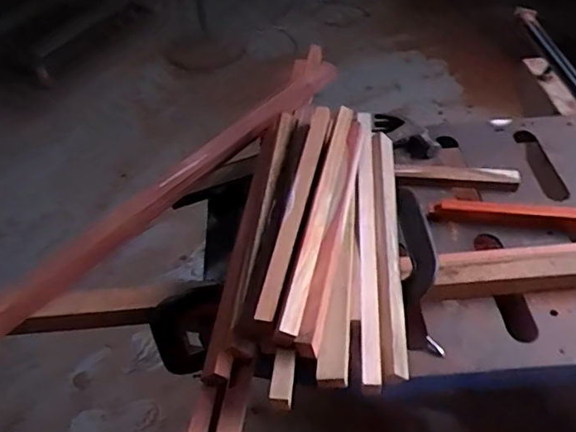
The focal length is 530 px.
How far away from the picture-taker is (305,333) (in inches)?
21.75

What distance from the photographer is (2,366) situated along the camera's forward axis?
4.854 ft

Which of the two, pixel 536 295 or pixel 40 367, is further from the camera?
pixel 40 367

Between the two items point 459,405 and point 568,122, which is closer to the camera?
point 568,122

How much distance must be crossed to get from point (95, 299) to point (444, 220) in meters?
0.526

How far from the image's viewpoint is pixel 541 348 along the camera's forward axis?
68.4cm

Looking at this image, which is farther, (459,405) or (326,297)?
(459,405)

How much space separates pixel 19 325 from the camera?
0.705 m

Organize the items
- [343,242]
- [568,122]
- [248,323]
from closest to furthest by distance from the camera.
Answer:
1. [248,323]
2. [343,242]
3. [568,122]

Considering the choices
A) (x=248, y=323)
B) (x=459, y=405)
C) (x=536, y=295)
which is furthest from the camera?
(x=459, y=405)

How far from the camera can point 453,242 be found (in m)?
0.817

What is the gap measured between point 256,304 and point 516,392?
39.17 inches

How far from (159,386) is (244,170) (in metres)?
0.940

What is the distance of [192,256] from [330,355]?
130.4cm

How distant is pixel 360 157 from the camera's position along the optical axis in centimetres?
77.3

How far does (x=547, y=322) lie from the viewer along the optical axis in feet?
2.325

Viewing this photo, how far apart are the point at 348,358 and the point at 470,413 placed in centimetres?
90.6

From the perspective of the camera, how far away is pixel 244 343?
588mm

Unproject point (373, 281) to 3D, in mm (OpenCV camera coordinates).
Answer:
(108, 83, 669)

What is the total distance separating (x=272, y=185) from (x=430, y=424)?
920 millimetres

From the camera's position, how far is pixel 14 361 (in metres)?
1.489

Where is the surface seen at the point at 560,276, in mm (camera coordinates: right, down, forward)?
(375, 84, 729)

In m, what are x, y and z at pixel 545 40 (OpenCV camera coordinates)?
(0.676, -0.459, 1.388)
